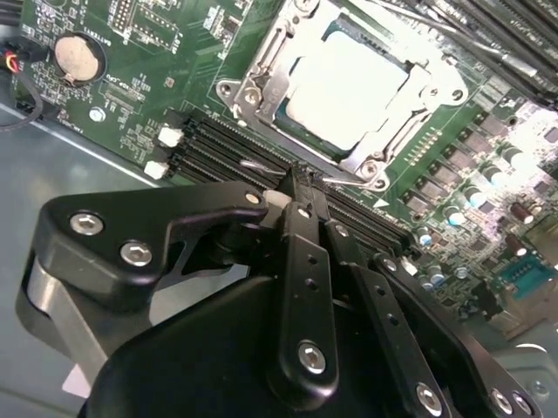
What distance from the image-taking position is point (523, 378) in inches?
6.67

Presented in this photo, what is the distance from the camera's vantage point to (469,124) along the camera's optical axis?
0.167 m

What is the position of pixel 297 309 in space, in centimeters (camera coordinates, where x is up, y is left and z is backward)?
(-2.1, -0.4, -7.2)

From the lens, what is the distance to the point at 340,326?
0.275 ft

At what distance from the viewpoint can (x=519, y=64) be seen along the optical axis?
0.150 metres

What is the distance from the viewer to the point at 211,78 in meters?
0.165

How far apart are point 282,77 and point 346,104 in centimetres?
3.2

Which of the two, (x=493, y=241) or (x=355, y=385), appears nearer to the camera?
(x=355, y=385)

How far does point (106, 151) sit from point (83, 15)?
66mm

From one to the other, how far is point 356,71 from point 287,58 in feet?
0.101

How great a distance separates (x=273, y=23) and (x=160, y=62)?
5.6cm

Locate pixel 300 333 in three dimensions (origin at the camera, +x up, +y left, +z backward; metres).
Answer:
(-0.024, -0.004, -0.066)

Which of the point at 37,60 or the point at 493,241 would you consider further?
the point at 493,241

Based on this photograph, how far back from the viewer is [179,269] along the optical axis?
0.095 meters

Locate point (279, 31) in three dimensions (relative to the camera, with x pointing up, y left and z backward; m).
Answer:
(0.075, -0.001, -0.147)

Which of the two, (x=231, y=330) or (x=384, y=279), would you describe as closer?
(x=231, y=330)

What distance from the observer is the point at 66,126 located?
0.600 feet

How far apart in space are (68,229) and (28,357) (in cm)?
26.9

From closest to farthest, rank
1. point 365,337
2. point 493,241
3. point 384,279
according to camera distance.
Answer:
point 365,337 < point 384,279 < point 493,241

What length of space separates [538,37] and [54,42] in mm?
216

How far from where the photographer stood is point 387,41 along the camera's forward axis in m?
0.149

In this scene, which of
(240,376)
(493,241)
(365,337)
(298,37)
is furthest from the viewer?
(493,241)

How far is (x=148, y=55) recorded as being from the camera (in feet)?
0.529
